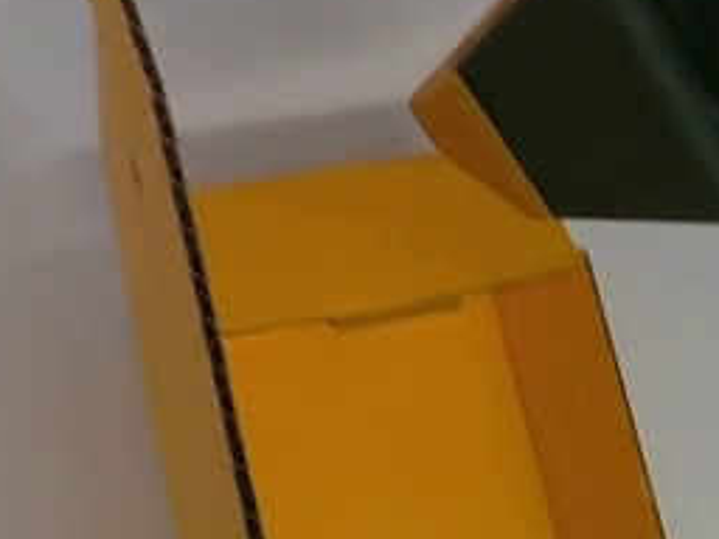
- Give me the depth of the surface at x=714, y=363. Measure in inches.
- 13 in
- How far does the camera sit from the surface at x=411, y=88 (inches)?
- 13 in
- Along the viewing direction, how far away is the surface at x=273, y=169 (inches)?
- 12 in
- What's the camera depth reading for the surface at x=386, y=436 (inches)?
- 12 in
